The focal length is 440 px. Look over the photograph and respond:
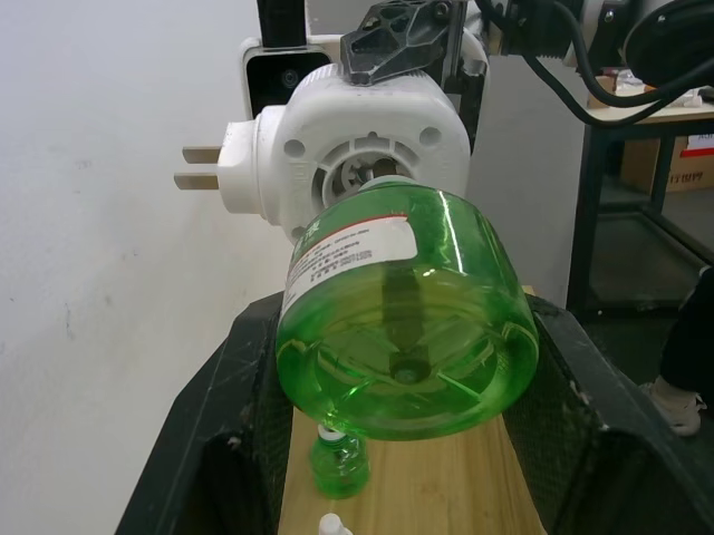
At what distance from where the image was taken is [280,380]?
72mm

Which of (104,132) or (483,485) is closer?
(104,132)

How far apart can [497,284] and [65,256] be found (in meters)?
0.226

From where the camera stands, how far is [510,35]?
25.6 centimetres

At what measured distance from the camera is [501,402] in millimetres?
72

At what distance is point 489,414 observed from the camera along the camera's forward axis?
0.074 m

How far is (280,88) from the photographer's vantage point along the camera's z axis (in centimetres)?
20.1

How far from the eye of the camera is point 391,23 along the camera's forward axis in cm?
12.6

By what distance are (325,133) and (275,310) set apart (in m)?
0.053

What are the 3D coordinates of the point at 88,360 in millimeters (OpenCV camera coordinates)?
(-139, 50, 229)

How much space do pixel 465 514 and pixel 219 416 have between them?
30.1 cm

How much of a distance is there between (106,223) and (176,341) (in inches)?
3.80

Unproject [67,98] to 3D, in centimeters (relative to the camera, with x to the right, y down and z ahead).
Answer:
(-14.5, -8.4, 22.2)

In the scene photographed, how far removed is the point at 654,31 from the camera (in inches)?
9.46

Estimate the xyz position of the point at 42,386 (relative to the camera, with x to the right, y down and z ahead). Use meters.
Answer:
(-0.145, 0.056, 0.204)

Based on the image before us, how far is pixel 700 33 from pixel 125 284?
34.9 centimetres

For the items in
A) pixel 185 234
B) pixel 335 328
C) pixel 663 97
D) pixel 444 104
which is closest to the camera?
pixel 335 328

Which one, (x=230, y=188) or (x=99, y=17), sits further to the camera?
(x=99, y=17)

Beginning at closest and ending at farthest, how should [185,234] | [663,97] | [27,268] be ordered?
[27,268], [663,97], [185,234]

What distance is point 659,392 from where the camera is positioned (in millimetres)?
1073

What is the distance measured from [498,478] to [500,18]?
1.015ft

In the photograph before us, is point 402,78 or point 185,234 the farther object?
point 185,234

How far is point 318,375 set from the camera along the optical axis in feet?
0.230
